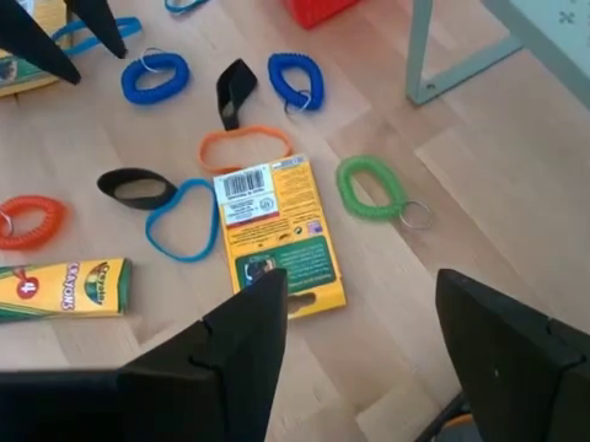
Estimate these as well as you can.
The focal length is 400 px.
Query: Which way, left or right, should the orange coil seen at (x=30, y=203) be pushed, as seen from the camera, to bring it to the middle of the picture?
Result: Right.
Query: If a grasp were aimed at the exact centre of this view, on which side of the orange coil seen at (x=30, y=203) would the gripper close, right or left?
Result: Right.
